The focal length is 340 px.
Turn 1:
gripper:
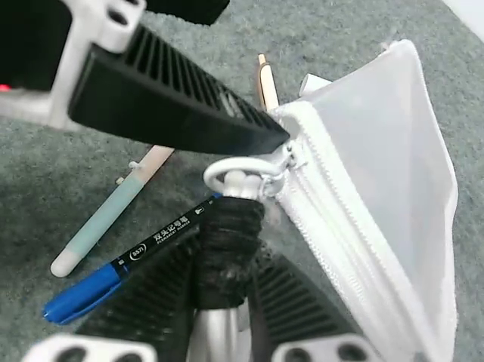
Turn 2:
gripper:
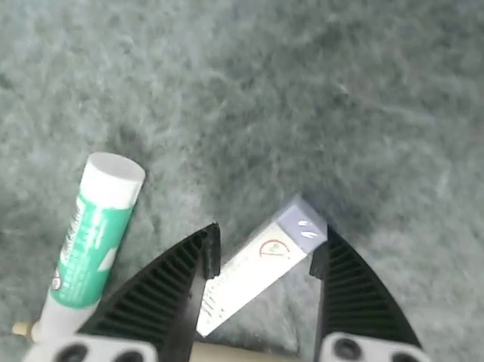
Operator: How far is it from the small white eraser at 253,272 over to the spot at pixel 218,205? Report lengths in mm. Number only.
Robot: 28
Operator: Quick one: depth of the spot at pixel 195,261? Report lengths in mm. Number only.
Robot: 108
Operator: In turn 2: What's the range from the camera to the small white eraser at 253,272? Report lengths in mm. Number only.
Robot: 122
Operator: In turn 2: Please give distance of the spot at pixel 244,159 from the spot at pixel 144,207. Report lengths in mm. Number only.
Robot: 47
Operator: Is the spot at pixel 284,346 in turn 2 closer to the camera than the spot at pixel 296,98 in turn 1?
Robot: yes
